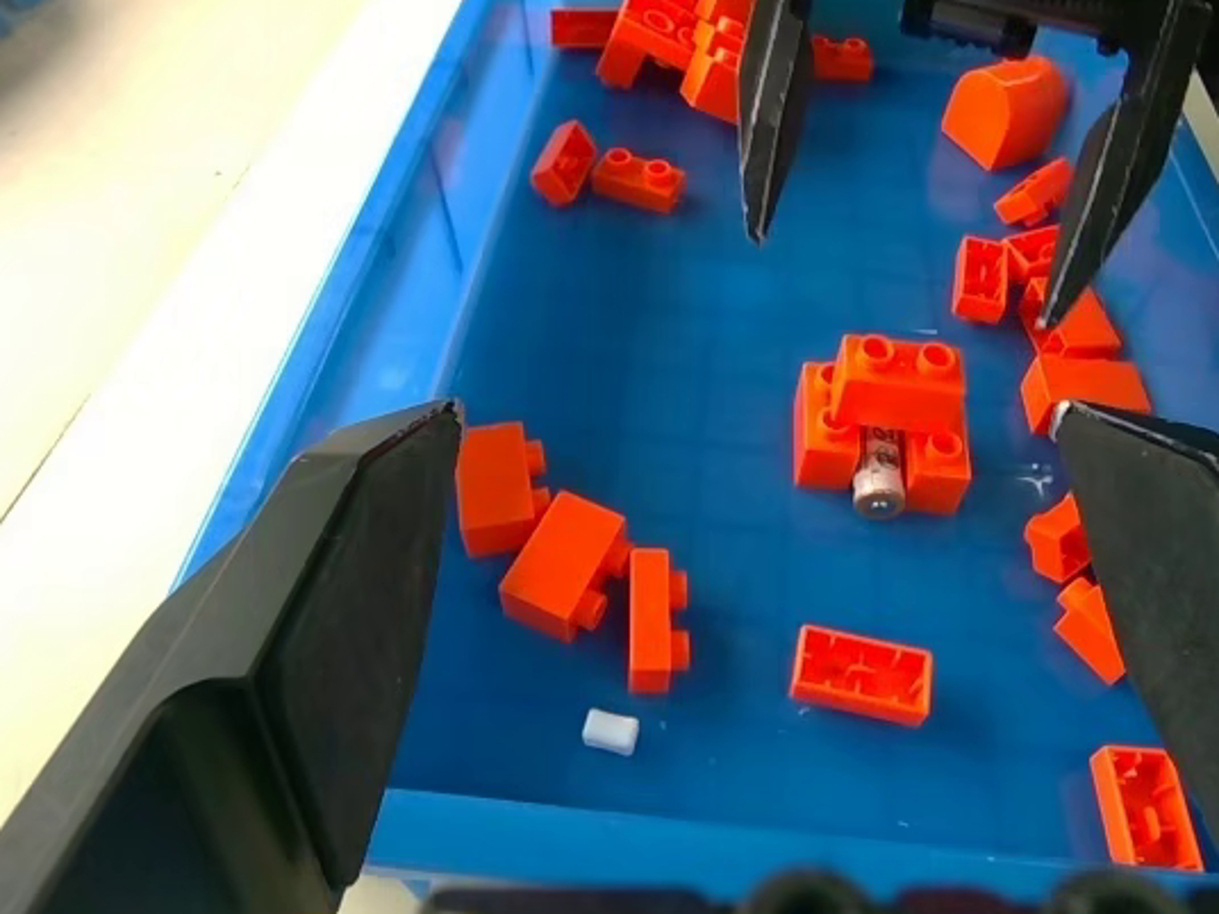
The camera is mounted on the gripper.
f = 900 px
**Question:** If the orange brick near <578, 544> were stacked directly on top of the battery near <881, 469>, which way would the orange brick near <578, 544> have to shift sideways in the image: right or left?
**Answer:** Right

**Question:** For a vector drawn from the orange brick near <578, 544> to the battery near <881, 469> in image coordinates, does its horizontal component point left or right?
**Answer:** Right

